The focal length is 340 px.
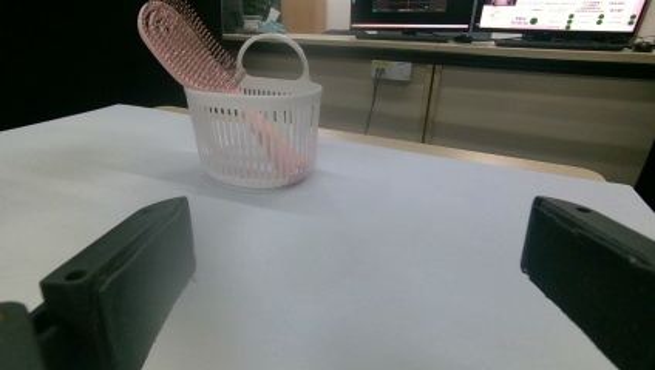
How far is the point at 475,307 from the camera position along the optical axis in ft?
0.67

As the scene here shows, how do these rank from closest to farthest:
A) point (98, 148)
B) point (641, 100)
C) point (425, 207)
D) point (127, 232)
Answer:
point (127, 232) → point (425, 207) → point (98, 148) → point (641, 100)

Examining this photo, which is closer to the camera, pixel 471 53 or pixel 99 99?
pixel 99 99

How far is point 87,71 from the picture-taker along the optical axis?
0.96 metres

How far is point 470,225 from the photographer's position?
0.28 metres

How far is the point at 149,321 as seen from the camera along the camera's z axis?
0.221ft

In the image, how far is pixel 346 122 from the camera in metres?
1.62

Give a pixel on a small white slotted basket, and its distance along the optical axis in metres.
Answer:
(255, 134), 0.307 metres

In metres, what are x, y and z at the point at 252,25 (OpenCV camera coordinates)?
(-0.448, -0.959, 2.013)

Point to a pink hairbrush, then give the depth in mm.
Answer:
[192, 51], 356 mm

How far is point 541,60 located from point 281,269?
1.40 m

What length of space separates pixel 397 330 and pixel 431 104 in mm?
1395

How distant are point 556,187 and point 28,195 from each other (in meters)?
0.53

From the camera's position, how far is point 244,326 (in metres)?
0.19

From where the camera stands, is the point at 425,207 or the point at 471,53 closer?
the point at 425,207

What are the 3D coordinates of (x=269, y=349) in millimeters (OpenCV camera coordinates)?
(-31, 88, 178)

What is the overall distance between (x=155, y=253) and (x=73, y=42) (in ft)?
3.72

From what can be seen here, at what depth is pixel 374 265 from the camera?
0.24 metres

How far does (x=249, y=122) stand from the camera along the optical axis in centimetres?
30.1
